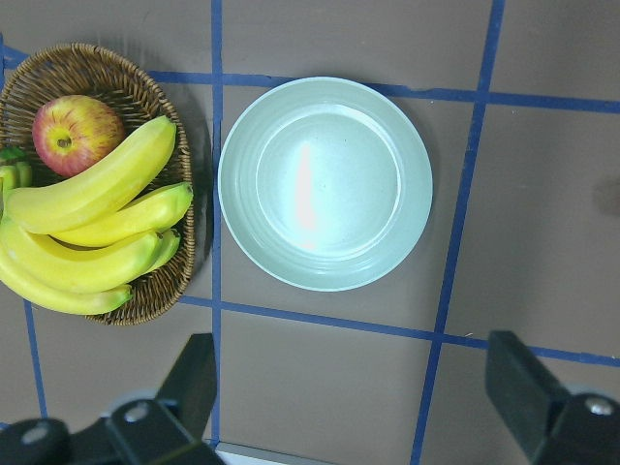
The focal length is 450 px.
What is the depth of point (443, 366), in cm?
47.1
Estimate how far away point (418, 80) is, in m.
0.392
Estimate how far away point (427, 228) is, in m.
0.429
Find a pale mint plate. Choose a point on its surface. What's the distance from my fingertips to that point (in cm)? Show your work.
Where the fingertips would meet: pixel (349, 341), depth ~ 15.9 cm
Pale mint plate: pixel (325, 179), depth ~ 42.5 cm
Ahead = object depth - fingertip depth = 42.5 - 15.9 = 26.6 cm
Right of the fingertips ~ -0.3 cm
Down from the fingertips ~ -8.7 cm
Straight-line distance = sqrt(ahead**2 + right**2 + down**2) = sqrt(26.6**2 + (-0.3)**2 + (-8.7)**2) = 28.0 cm
